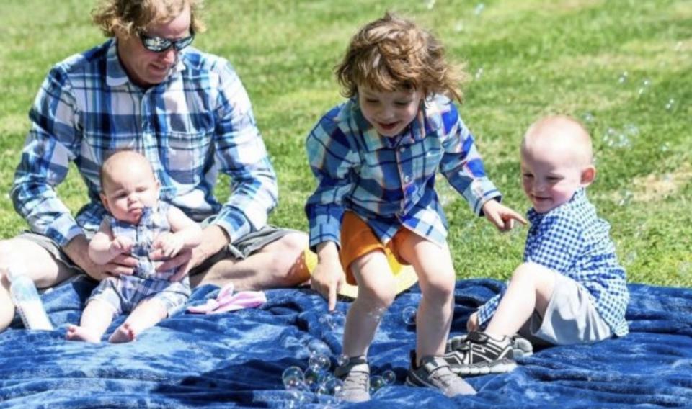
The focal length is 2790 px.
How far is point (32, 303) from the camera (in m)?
10.095
